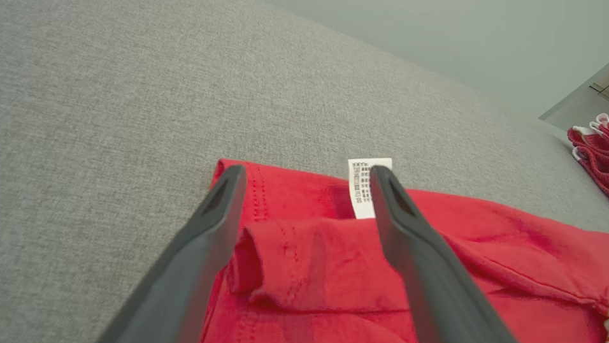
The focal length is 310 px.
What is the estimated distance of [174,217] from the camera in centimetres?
13.9

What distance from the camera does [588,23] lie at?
24.94 inches

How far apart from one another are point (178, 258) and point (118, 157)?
98mm

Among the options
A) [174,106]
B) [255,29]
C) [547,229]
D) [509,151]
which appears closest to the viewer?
[174,106]

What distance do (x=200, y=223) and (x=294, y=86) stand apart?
0.564ft

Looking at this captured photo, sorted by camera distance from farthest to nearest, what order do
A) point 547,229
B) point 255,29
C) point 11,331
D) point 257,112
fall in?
point 255,29, point 547,229, point 257,112, point 11,331

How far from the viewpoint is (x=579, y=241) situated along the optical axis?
234mm

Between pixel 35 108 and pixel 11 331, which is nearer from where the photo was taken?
pixel 11 331

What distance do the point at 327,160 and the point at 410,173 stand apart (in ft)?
0.23

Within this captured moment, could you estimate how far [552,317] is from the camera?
20.8 cm

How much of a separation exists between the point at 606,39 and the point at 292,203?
2.926 ft

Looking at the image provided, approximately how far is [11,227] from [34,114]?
5.7 cm

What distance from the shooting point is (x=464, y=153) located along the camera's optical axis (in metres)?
0.29

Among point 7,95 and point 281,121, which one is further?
point 281,121

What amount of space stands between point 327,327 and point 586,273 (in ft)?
0.70

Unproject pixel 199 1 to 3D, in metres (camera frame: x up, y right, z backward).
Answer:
(0.147, -0.090, -0.259)

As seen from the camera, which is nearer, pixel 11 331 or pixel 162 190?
pixel 11 331

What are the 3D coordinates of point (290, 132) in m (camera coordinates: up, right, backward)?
(0.025, -0.008, -0.199)

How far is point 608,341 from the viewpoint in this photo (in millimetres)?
212

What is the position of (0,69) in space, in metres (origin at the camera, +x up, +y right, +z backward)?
(0.050, -0.151, -0.143)

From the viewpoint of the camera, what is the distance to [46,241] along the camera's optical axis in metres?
0.12

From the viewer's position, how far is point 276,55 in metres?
0.25

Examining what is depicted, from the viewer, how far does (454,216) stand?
20.3cm
